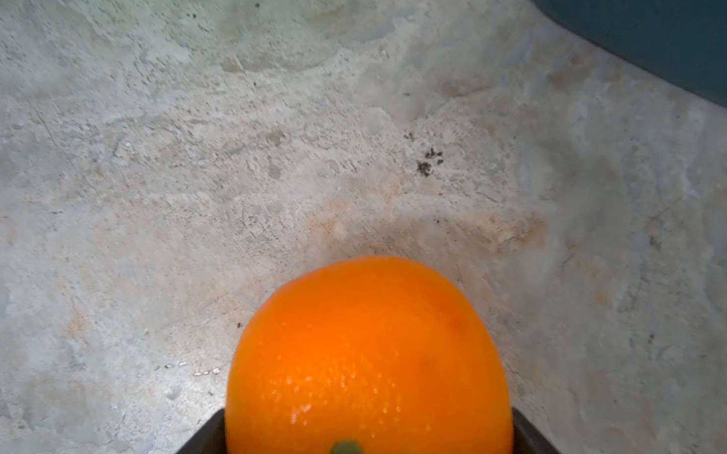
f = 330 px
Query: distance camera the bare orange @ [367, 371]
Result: 2.6 in or so.
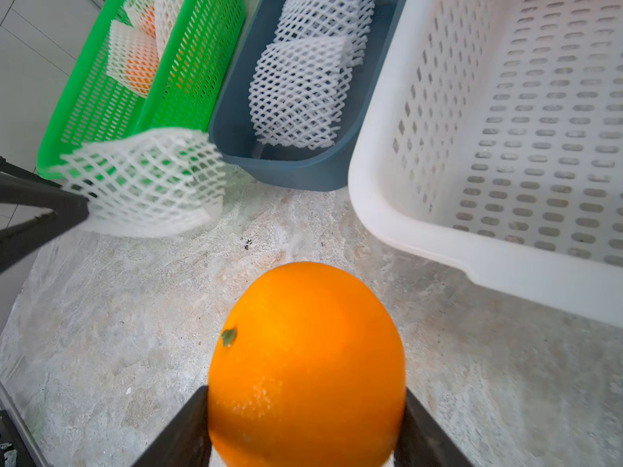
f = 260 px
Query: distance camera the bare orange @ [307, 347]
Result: 2.9 in or so.
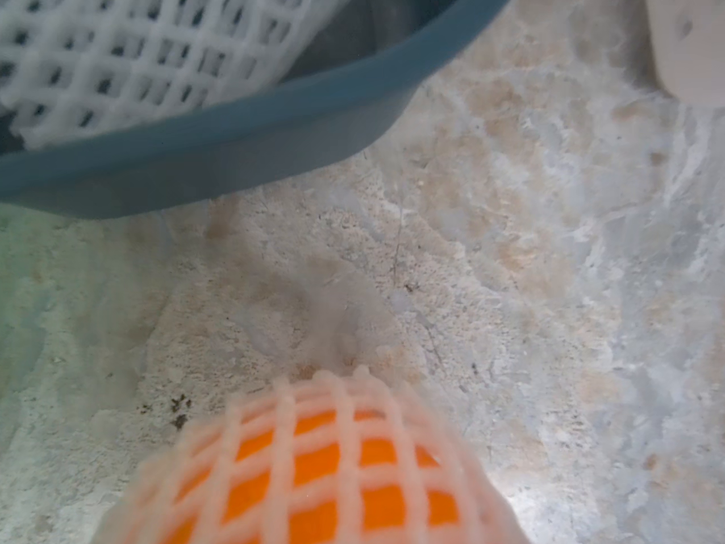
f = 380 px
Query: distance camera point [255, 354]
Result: 4.8 in or so.
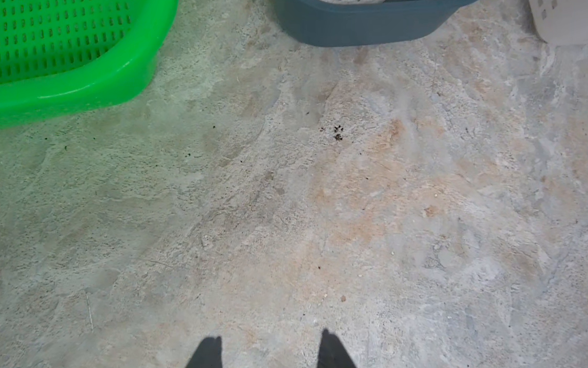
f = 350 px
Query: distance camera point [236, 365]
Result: 9.3 in or so.
